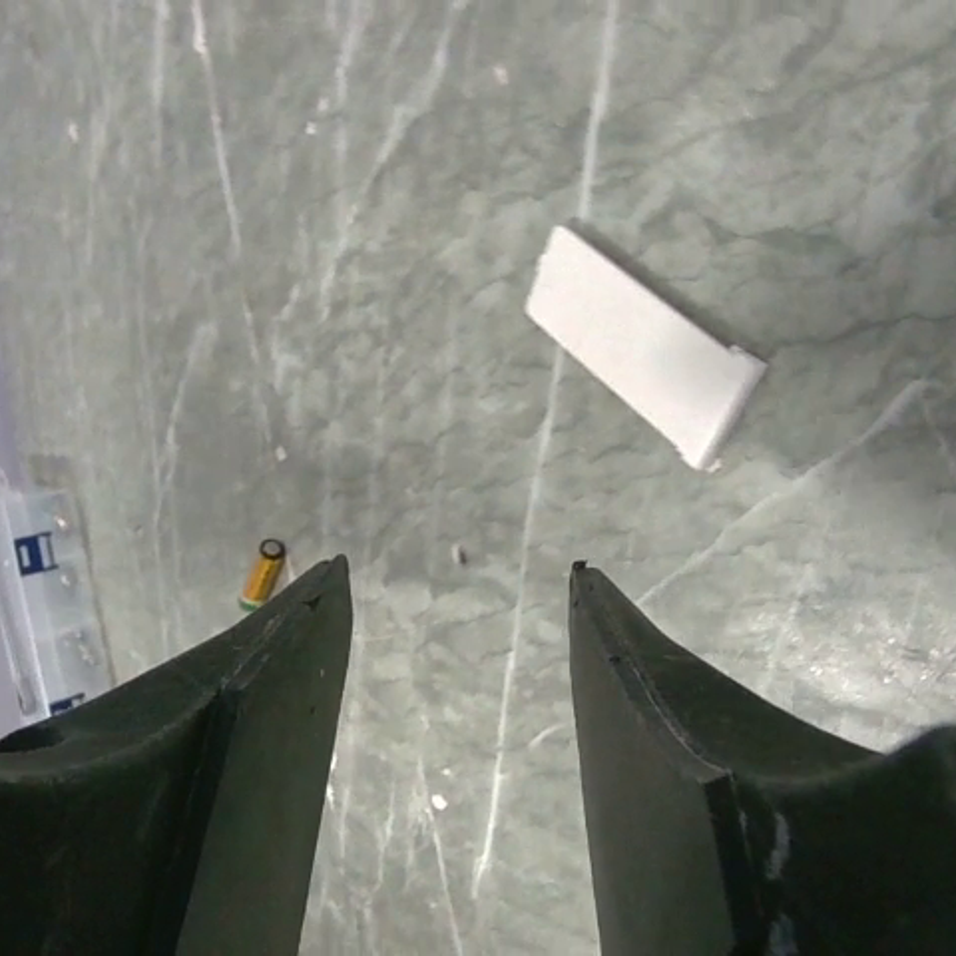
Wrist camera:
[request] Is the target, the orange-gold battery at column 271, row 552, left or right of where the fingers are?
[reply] left
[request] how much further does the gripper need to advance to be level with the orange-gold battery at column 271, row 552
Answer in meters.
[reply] 0.12 m
